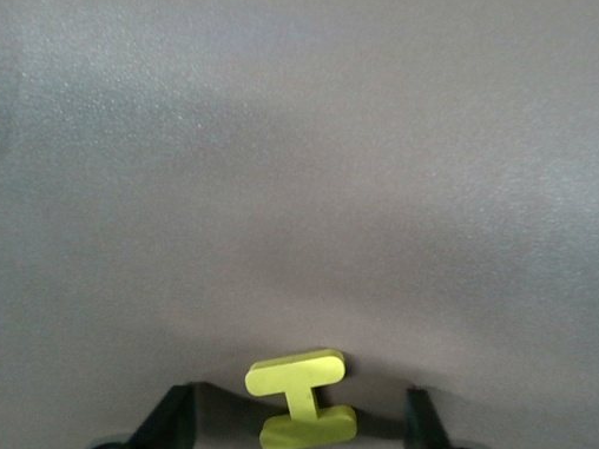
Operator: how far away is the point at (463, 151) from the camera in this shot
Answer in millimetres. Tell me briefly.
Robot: Relative to the camera, the point at (463, 151) sits at a depth of 138 millimetres.
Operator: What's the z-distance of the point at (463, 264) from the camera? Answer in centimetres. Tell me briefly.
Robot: The point at (463, 264) has a depth from the camera of 14.1 centimetres.
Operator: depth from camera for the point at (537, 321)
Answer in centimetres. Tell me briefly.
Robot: Along the camera's viewing axis, the point at (537, 321) is 14.1 centimetres out.
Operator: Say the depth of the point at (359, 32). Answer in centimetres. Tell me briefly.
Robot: The estimated depth of the point at (359, 32) from the camera is 13.7 centimetres.
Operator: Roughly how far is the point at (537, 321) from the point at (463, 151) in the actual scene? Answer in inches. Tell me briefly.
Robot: The real-world distance between the point at (537, 321) and the point at (463, 151) is approximately 2.4 inches.
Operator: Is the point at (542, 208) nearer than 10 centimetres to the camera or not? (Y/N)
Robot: N
